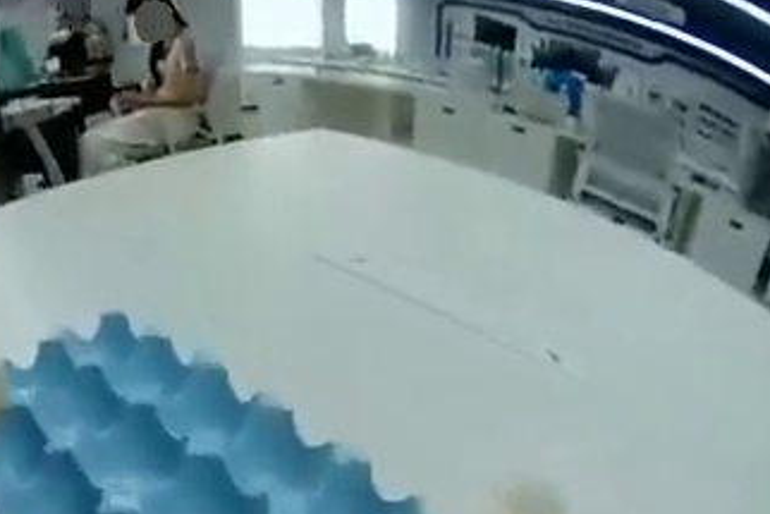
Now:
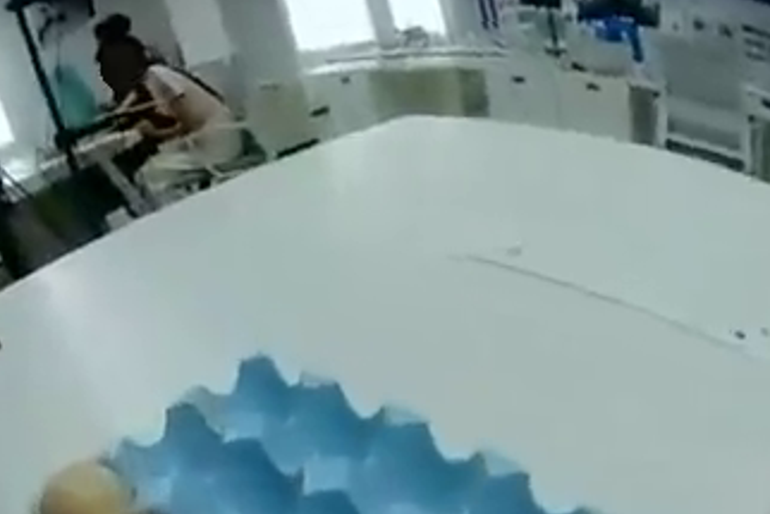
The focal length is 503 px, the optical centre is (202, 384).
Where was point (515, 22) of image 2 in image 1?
[466, 56]
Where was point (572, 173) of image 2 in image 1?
[451, 203]
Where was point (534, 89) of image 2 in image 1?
[461, 122]
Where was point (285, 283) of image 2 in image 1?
[161, 261]
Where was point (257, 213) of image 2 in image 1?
[154, 199]
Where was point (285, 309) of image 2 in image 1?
[156, 281]
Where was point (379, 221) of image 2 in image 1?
[256, 220]
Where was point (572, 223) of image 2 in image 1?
[429, 244]
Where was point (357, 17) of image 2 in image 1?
[309, 24]
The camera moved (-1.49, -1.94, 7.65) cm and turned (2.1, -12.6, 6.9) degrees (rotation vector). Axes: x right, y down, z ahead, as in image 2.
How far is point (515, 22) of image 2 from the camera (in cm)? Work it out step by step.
In image 1: (466, 56)
Lens distortion: too large to triangulate
Estimated depth ≈ 366.6 cm
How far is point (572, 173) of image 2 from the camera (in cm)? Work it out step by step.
In image 1: (451, 203)
Lens distortion: too large to triangulate
Estimated depth ≈ 45.6 cm
